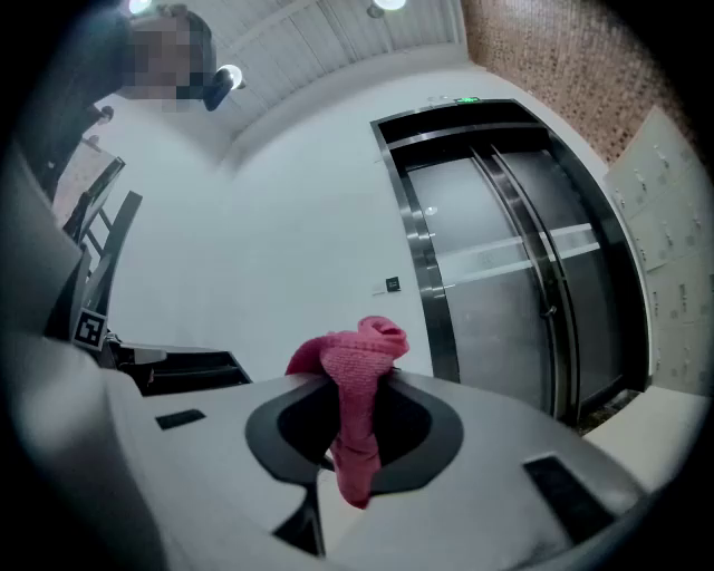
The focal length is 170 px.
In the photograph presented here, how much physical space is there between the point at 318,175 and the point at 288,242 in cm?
81.8

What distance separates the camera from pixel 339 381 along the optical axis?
0.079 meters

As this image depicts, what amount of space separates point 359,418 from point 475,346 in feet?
3.919

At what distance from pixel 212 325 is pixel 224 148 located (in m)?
3.617

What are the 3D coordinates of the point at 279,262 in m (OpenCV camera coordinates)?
(-0.760, -0.177, 1.517)

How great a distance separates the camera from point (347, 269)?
1.216m

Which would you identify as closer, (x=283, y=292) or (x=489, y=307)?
(x=489, y=307)

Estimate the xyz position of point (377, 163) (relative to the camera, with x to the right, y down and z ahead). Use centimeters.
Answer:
(17.3, -108.7, 136.2)

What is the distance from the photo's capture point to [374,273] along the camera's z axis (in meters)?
1.131

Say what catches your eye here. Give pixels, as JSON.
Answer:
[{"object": "red brick wall", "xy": [558, 56]}]

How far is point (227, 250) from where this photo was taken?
2.057 metres

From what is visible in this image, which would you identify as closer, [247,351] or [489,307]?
[489,307]

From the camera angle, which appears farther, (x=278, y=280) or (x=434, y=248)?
(x=278, y=280)

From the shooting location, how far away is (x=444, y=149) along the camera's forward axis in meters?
1.260

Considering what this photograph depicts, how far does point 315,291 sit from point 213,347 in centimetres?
183.9

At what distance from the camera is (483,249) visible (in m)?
1.044

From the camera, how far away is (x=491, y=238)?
1.036 m

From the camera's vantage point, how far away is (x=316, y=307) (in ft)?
4.084
